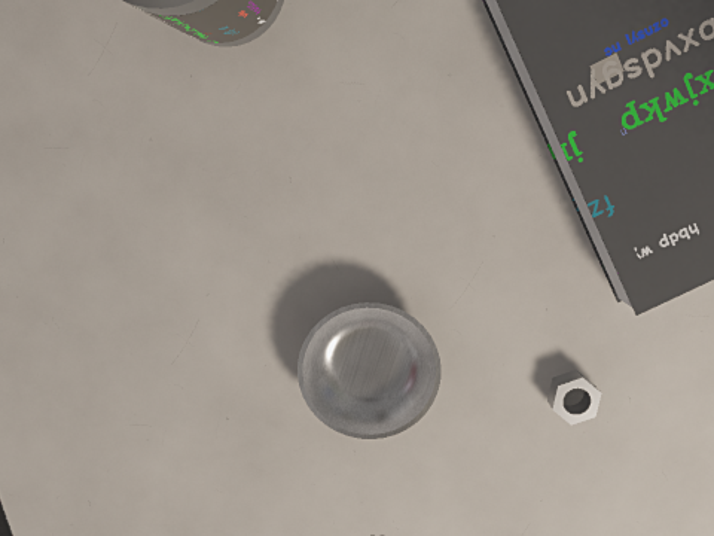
Let me know how far beyond the book near x=690, y=128 the bowl near x=369, y=371 sits along the viewing direction. Reply in plain English.
Close to 60 millimeters.

Where along the depth axis is the nut near x=576, y=410, counting from the camera? Reply in plain English.
Approximately 374 millimeters.

What's the 3D distance the nut near x=576, y=410 to the spot at x=573, y=21? Reply in plain English.
I get 215 millimeters.

Is the spot at x=155, y=425 less than 200 millimeters from the camera? (yes/no)
No.

Figure out whether the spot at x=573, y=21 or the spot at x=432, y=526 is nearer the camera. Reply in plain English.
The spot at x=573, y=21 is nearer the lens.

Depth of the spot at x=278, y=231 from the viewer? Reply in plain English.
It's roughly 370 millimeters from the lens.

Estimate the distance between the camera and the spot at x=674, y=158. Reply in plain English.
Somewhere near 322 millimeters.

What's the z-distance of the spot at x=375, y=154 from the camera? Reply in plain English.
It's roughly 359 millimeters from the lens.

